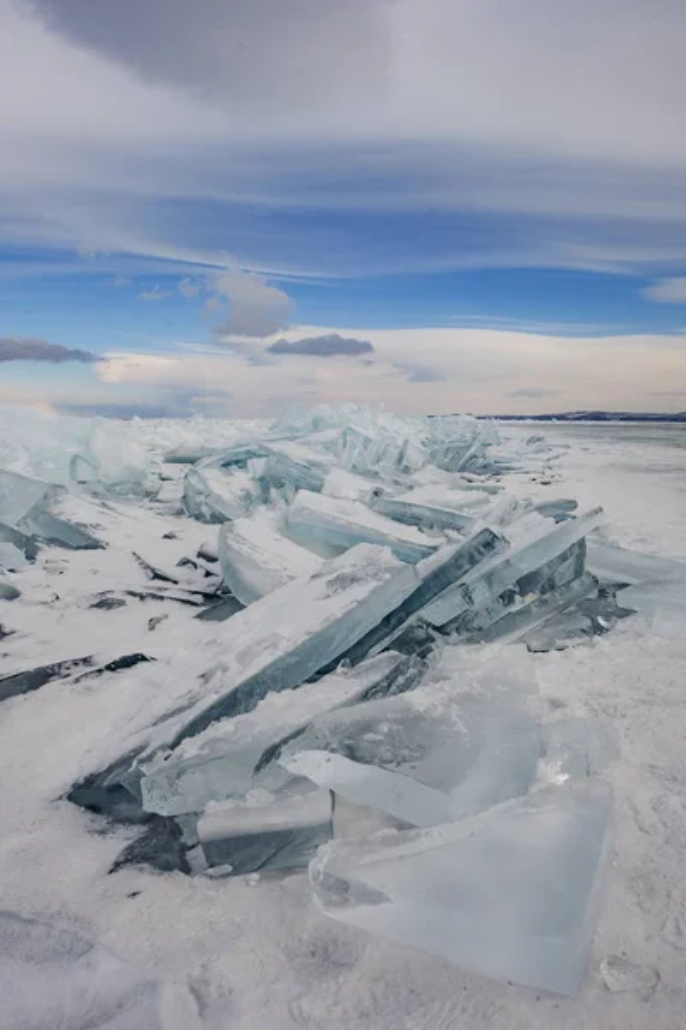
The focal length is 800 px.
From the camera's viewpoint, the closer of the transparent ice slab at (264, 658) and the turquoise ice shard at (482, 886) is the turquoise ice shard.
